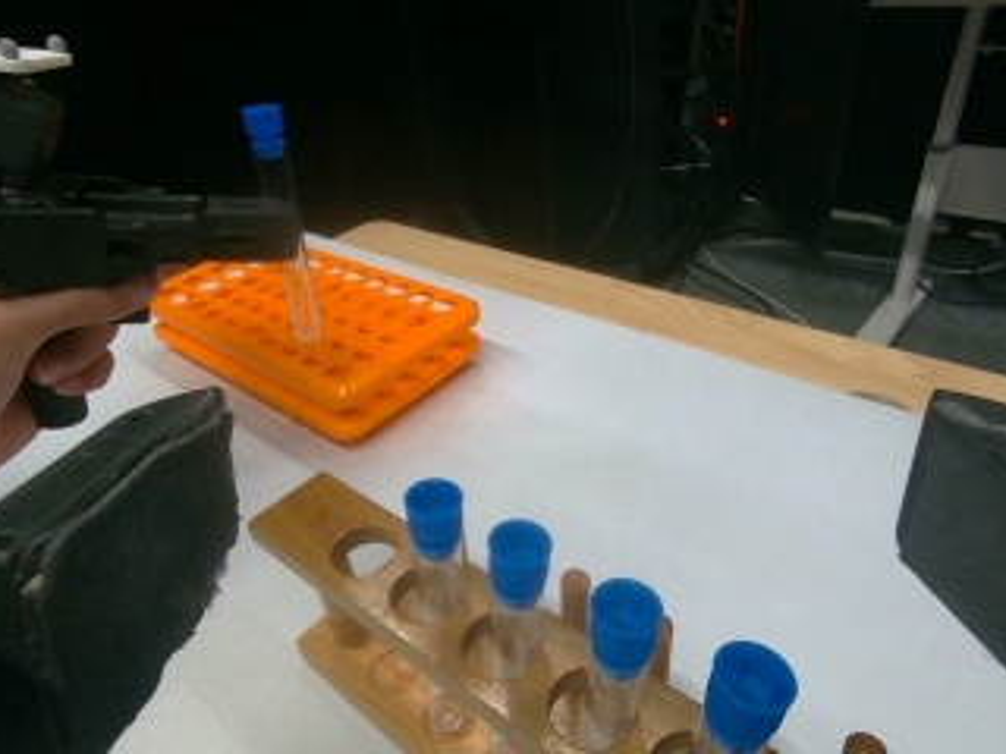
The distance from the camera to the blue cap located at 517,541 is 173 mm.
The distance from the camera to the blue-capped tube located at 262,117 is 289 mm.
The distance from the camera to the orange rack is 383 mm.
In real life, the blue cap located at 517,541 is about 22 mm long.
